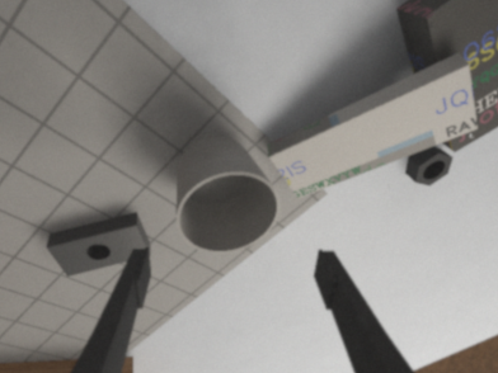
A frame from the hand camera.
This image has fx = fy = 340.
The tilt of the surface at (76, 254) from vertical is 90°.
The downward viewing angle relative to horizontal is 51°.
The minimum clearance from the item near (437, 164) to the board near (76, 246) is 8 in.
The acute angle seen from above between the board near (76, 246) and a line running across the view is 6°.
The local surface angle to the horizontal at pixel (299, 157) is 15°.
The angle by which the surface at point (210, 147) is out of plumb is 6°.
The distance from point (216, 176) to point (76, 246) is 5 in.
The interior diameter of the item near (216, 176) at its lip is 2 in.
